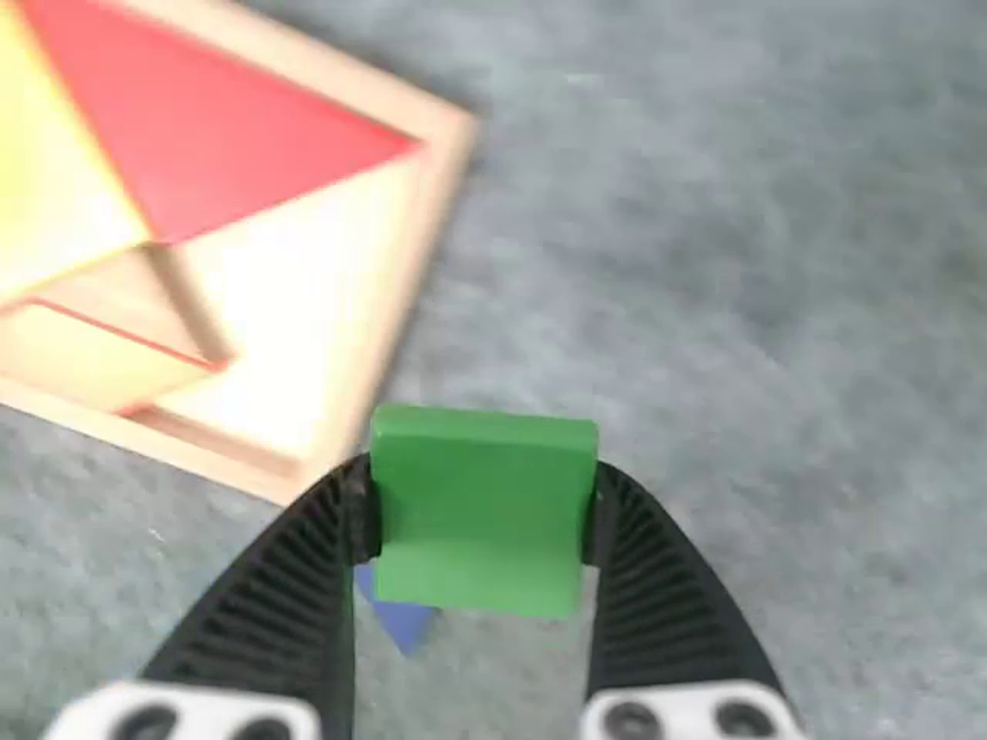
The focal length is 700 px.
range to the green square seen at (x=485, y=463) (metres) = 0.115
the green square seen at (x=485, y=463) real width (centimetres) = 3.5
